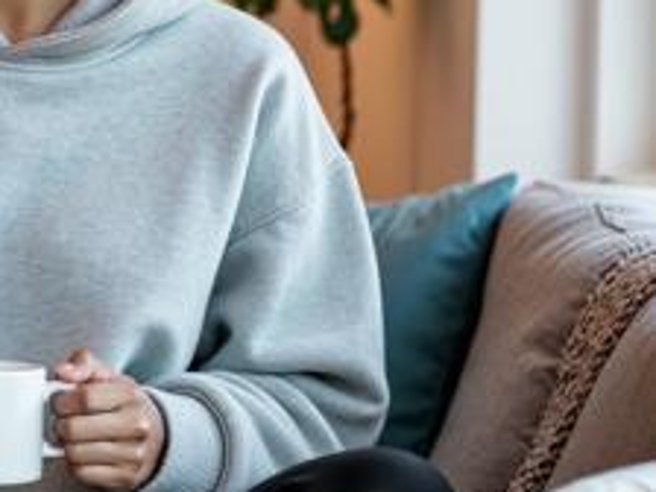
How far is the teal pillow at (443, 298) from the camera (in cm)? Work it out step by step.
Edge pixels: (457, 184), (381, 444)
Physical span ≈ 25.2 cm
Span in the image = √((457 − 381)² + (444 − 184)²) = 271 px
Focal length ≈ 2600 px
Depth = focal length × physical span / span in the image = 2600 × 25.2 / 271 = 241.8 cm
